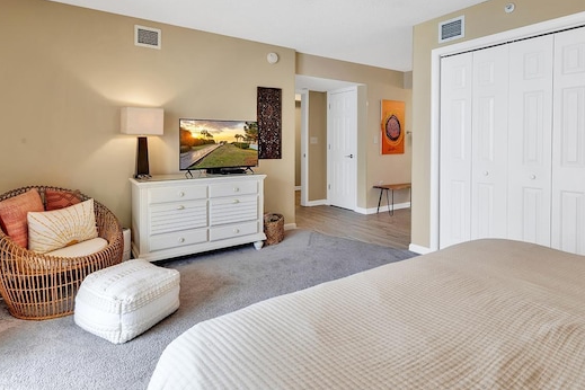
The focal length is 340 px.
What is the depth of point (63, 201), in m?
2.910
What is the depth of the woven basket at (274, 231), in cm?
394.9
